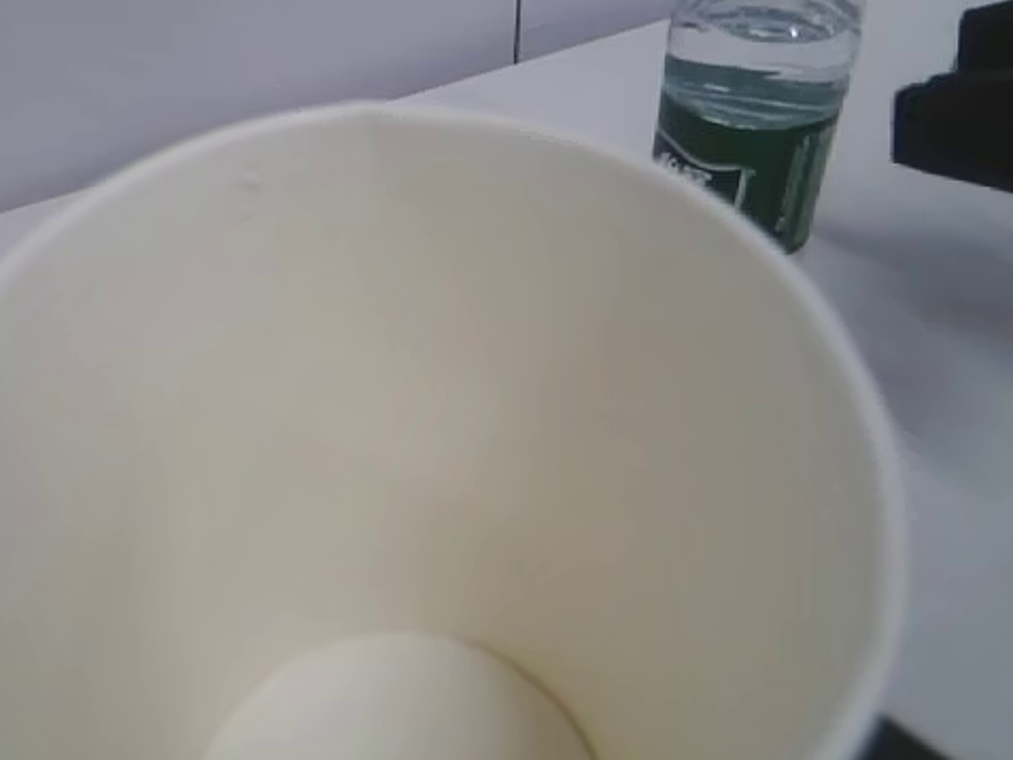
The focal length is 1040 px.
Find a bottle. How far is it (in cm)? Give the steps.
Position in the image: (763, 43)
Opposite edges: (676, 10), (854, 58)
Size in pixels = √((854 − 676)² + (58 − 10)²) = 184 px
True size ≈ 5.5 cm
Distance from the camera = focal length × true size / size in pixels = 1040 × 5.5 / 184 = 31.1 cm
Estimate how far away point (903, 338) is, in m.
0.36
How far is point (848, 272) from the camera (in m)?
0.39
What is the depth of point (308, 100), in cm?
50.6
